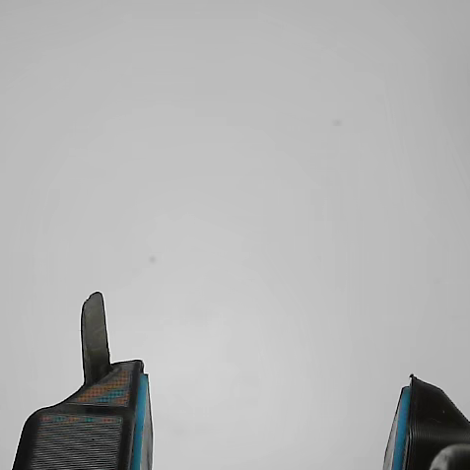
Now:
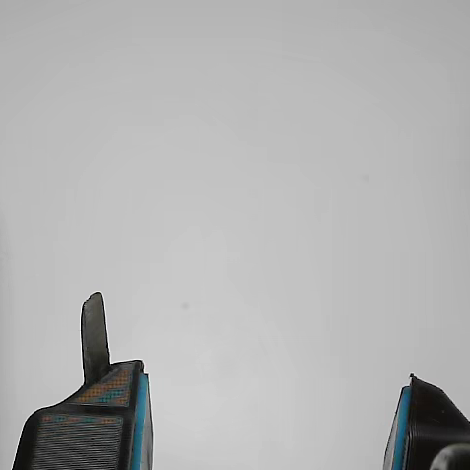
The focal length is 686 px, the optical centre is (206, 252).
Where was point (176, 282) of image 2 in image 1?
[138, 225]
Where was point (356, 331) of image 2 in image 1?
[331, 265]
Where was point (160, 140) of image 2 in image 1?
[116, 87]
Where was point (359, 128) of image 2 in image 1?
[321, 62]
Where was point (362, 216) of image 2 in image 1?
[329, 148]
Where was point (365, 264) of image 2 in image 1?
[336, 196]
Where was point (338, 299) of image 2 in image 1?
[310, 232]
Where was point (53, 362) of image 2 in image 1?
[14, 317]
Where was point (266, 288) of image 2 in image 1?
[232, 225]
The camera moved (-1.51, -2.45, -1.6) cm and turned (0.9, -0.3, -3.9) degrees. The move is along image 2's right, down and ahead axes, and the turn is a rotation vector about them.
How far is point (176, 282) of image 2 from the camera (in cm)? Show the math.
Same point in image 1: (138, 225)
Lens distortion: small
With the camera's turn undone = (138, 225) rotated by (-0.9, 0.3, 3.9) degrees = (143, 231)
Disparity in y = 231 - 282 = -51 px
Pixels from centre = 231 - 252 = -21 px
Depth = (focal length · move down - pixels from centre · move ahead) / disparity = (686 · (-2.45) - (-21) · (-1.6)) / (-51) = (-1680.7 - 33.6) / (-51) = -1714.3 / (-51) = 33.6 cm
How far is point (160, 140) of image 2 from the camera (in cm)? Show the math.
Same point in image 1: (116, 87)
Lens distortion: too large to triangulate
Depth ≈ 37.5 cm
